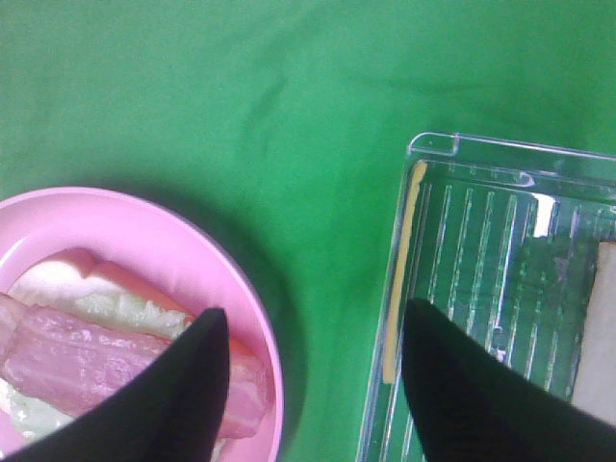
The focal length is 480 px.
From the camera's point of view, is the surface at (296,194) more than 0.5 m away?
No
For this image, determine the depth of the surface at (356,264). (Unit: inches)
Somewhere near 10.4 in.
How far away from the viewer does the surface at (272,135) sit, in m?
It's 0.266 m away.
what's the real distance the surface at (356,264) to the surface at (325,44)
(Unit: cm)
12.0 cm
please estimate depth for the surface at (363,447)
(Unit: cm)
It's roughly 26.5 cm from the lens.
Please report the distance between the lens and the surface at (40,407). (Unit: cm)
The depth is 25.2 cm.
